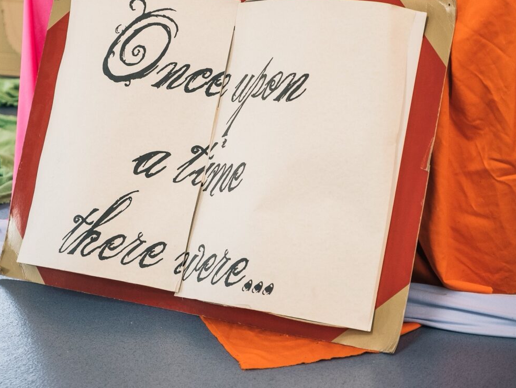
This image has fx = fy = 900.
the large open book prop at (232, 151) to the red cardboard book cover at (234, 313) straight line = 0.31 meters.
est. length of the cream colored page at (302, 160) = 0.60 meters.
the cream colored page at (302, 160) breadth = 0.34 meters.
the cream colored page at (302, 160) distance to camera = 1.71 meters.
